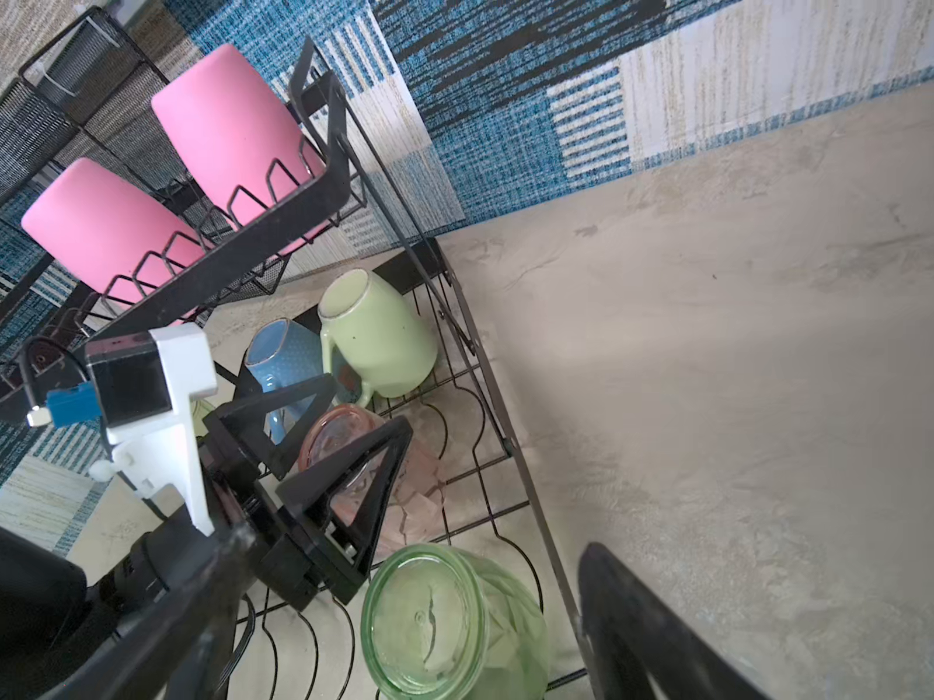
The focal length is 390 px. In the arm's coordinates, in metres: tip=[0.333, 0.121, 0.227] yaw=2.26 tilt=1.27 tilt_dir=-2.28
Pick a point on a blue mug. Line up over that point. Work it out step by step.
Blue mug: at (282, 357)
Where the gripper would land: (591, 677)
Gap right in the image ≈ -0.182 m
Gap up in the image ≈ 0.208 m
Image right, in the arm's axes = (cos(yaw), sin(yaw)) = (cos(2.26), sin(2.26)) = (-0.636, 0.772)
Image up, in the arm's axes = (-sin(yaw), cos(yaw)) = (-0.772, -0.636)
Move = gap right * image right + gap up * image up = -0.182 * (-0.636, 0.772) + 0.208 * (-0.772, -0.636) = (-0.045, -0.273) m
Target = tip + move = (0.333, 0.121) + (-0.045, -0.273) = (0.288, -0.152) m
Distance to move = sqrt((-0.045)^2 + (-0.273)^2) = 0.277 m
Lined up to begin with (within 0.02 m)? 0.277 >= 0.02, so no
